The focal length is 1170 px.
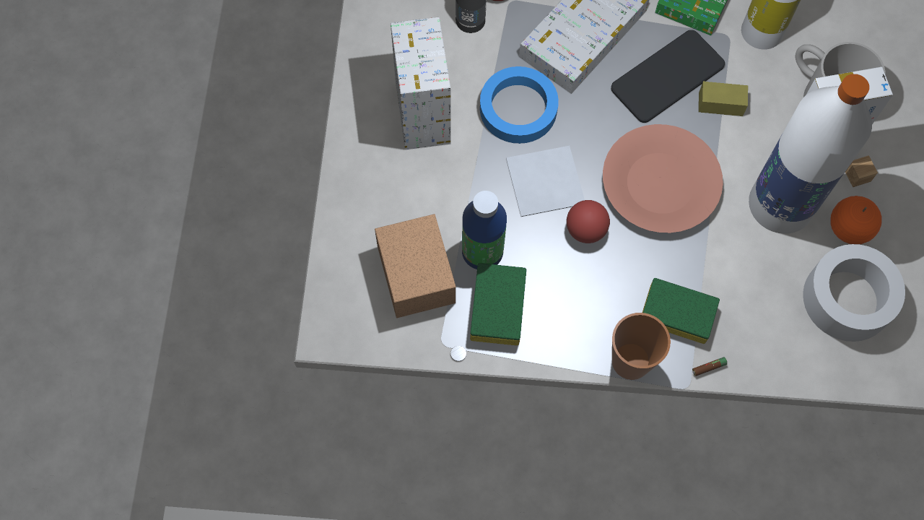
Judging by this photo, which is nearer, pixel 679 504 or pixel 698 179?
pixel 698 179

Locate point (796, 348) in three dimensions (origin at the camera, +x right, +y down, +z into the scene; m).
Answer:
(0.428, 0.113, 1.492)

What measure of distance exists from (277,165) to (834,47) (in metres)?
1.31

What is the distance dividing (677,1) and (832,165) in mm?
407

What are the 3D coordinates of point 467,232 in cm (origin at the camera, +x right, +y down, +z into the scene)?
(0.7, -3.4, 143.6)

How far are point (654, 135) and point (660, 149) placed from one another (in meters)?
0.02

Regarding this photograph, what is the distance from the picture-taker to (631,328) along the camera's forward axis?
1.45 metres

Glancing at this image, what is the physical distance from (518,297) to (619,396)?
0.90m

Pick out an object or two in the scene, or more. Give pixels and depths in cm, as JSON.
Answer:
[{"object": "plate", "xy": [663, 178], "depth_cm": 157.5}, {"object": "box", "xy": [421, 82], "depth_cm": 145.7}]

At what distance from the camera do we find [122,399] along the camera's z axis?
7.598ft

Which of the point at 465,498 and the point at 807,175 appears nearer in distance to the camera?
the point at 807,175

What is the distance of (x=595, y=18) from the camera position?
1631 millimetres

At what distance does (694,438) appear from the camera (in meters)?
2.29

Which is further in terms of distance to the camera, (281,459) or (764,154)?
(281,459)

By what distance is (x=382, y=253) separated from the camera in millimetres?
1470

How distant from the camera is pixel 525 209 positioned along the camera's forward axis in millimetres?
1558

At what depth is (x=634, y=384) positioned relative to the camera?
147.3 cm

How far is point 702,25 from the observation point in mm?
1652
